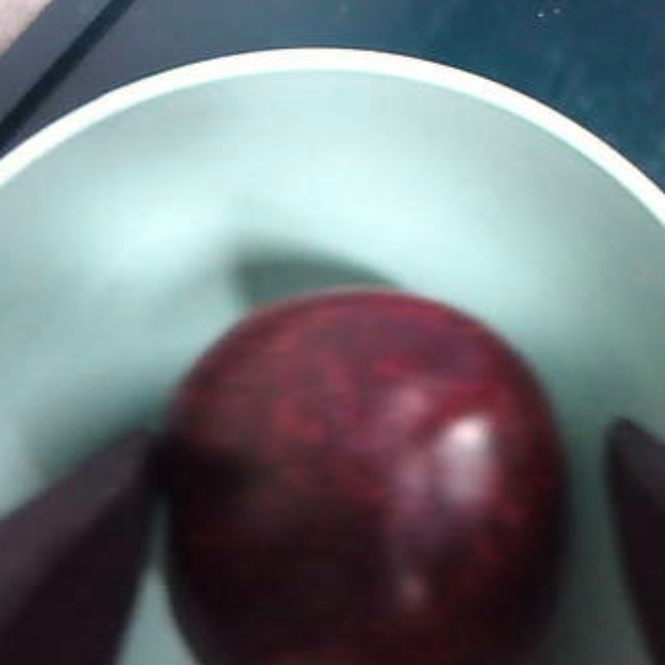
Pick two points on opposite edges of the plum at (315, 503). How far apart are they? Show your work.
True size ~ 4.9 cm
Edges: (166, 503), (568, 503)
Size in pixels = 568 - 166 = 402 px
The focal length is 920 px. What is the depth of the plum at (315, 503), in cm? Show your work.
Distance = focal length * true size / size in pixels = 920 * 4.9 / 402 = 11.2 cm
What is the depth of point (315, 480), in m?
0.106
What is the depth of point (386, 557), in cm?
10.4
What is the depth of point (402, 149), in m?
0.145
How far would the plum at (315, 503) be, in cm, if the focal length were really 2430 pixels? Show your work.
Distance = focal length * true size / size in pixels = 2430 * 4.9 / 402 = 29.6 cm
